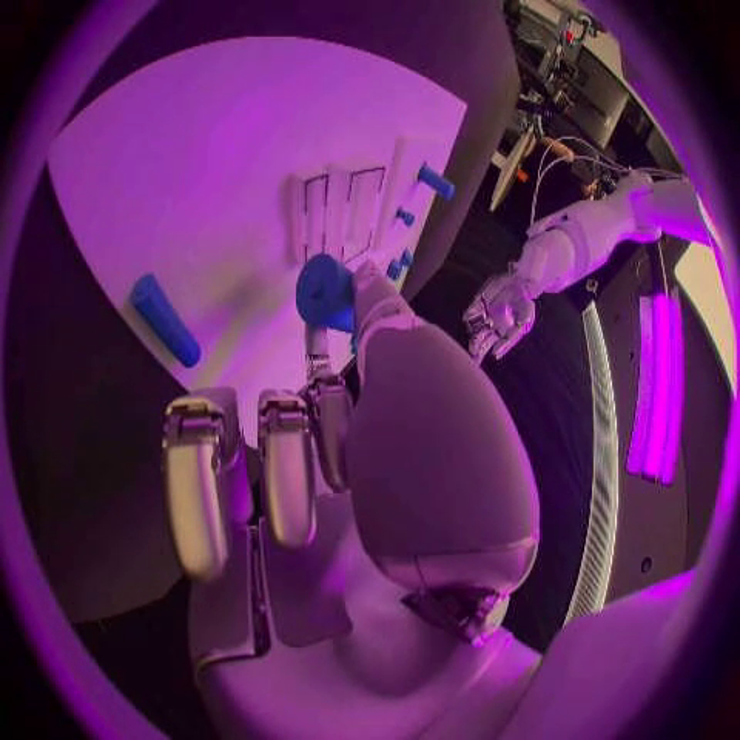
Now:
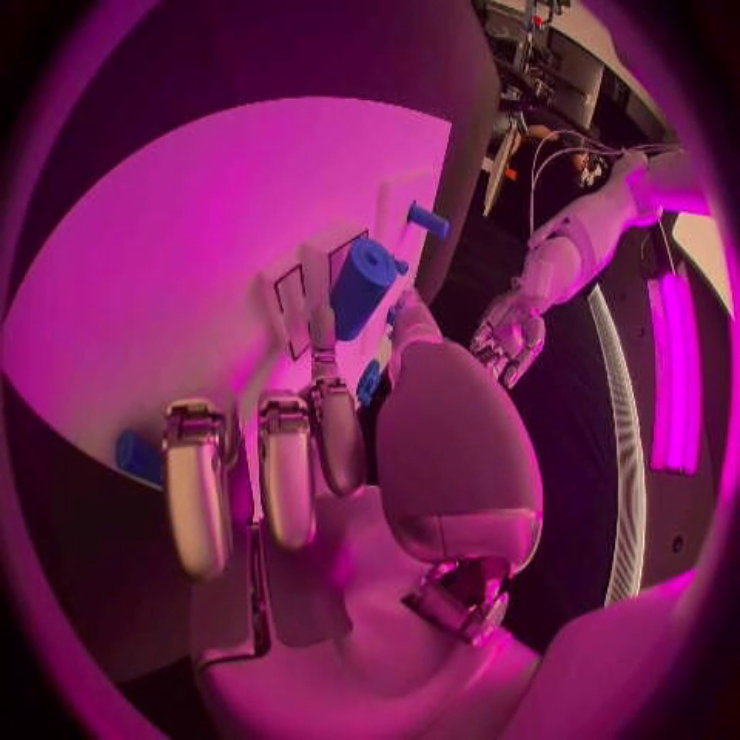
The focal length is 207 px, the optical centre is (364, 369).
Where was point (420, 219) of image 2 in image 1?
[429, 180]
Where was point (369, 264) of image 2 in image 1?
moved
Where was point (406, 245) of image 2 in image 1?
[415, 200]
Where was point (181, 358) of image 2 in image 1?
[209, 226]
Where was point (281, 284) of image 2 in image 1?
[309, 185]
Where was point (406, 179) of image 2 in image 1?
[420, 140]
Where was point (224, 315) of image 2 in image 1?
[254, 200]
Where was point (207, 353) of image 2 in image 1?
[232, 231]
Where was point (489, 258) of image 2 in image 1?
[490, 252]
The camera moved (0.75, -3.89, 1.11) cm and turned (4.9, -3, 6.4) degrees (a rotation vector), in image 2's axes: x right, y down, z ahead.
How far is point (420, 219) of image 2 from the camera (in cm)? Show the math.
In image 1: (429, 180)
Lens distortion: too large to triangulate
Estimated depth ≈ 19.0 cm
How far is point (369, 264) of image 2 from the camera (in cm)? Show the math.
In image 1: it moved, so can't triangulate
Estimated depth ≈ 11.9 cm
